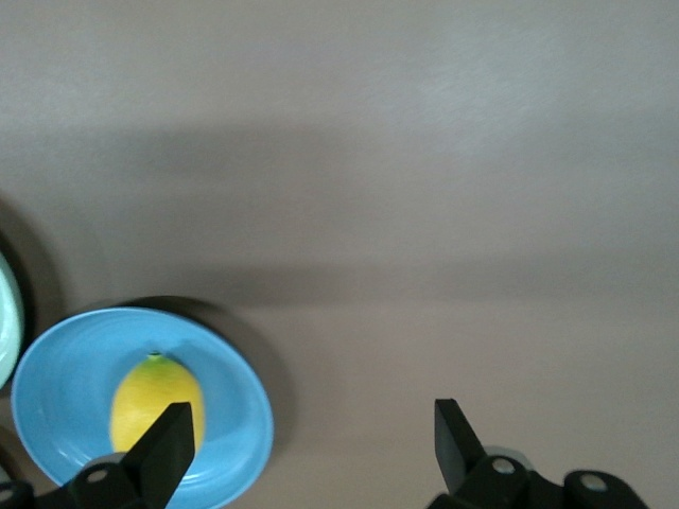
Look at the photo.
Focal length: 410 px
Are my finger tips less than 4 inches off from the lemon at (x=159, y=382)? Answer yes or no.

No

fingertips to the blue plate at (x=69, y=375), forward component along the gripper's axis only?

Roughly 6.1 inches ahead of the tips.

Determine the left-right offset of the blue plate at (x=69, y=375) from the fingertips.

My estimate is 8.0 inches to the left.

